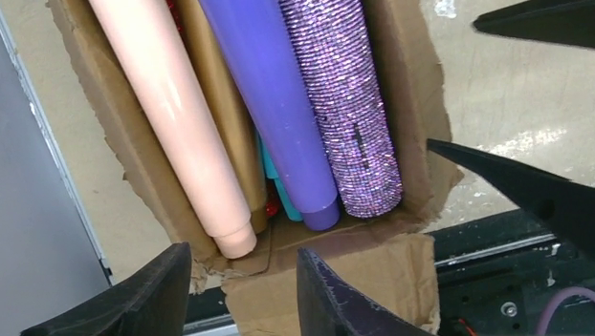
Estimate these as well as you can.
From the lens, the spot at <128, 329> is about 0.072 meters away.
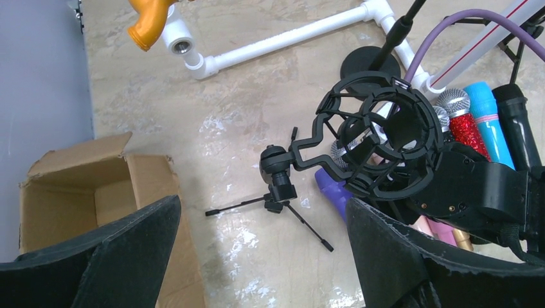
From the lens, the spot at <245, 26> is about 0.548 meters away.
